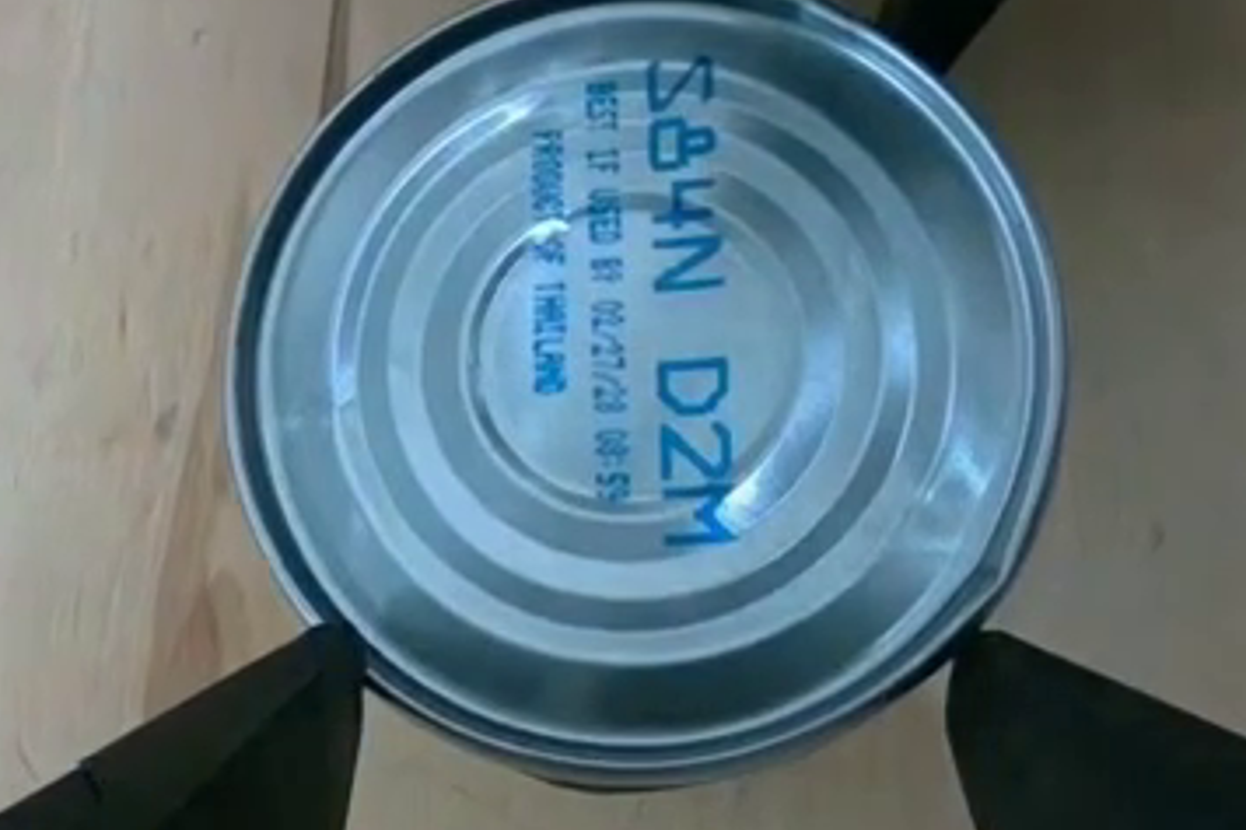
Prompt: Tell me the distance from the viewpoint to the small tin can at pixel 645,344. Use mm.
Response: 97 millimeters

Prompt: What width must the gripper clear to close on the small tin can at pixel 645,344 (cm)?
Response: 6.9 centimeters

